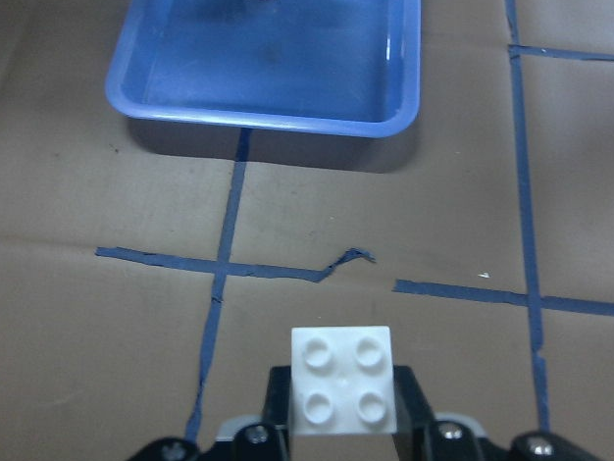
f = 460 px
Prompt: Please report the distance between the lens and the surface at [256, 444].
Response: 109 mm

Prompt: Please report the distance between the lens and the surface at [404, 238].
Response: 361 mm

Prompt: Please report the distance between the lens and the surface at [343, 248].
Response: 359 mm

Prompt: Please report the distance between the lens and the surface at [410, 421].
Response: 124 mm

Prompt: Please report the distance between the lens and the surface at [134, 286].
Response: 349 mm

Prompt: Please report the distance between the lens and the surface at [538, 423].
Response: 312 mm

